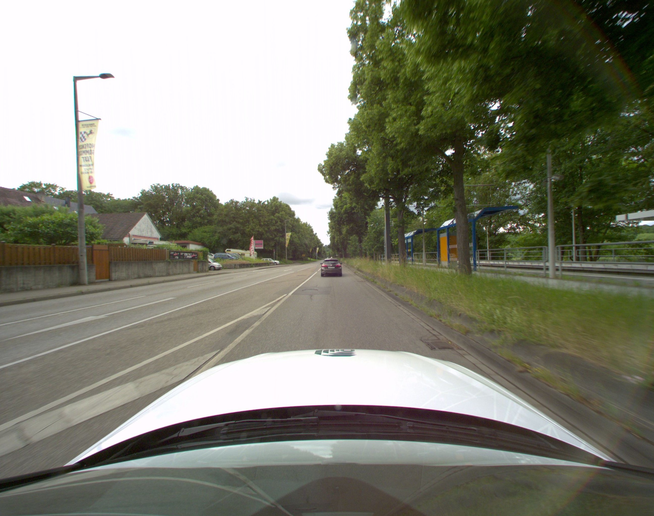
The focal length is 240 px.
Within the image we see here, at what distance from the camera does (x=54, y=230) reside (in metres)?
16.4

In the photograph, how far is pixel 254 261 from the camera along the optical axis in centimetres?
4044

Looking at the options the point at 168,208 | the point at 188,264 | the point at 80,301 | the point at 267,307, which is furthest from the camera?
the point at 168,208

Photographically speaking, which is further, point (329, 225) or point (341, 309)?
point (329, 225)

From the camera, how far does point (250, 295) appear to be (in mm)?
10048

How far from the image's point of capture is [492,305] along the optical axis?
436 centimetres

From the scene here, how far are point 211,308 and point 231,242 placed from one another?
188ft

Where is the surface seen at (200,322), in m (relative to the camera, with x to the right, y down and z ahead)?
(-3.16, 1.58, 5.90)

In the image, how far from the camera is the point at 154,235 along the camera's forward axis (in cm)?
4102

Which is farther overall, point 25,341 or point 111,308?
point 111,308

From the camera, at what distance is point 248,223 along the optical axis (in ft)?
197

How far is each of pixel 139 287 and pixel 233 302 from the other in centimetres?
892

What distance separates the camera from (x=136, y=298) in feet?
31.5

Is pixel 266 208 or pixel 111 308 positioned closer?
pixel 111 308

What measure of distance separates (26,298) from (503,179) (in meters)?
15.6

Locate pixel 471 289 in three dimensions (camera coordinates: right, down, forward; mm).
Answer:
(2963, 685, 5166)

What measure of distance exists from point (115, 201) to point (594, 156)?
82.5m

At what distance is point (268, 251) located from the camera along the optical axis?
245 ft

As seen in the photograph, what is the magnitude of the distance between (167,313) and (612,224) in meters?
28.4

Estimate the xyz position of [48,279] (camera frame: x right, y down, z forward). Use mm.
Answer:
(-13613, 1078, 11753)

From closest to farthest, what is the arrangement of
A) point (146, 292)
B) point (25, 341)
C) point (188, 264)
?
point (25, 341), point (146, 292), point (188, 264)

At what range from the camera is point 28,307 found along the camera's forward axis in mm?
8031

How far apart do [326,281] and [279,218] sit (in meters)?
49.4
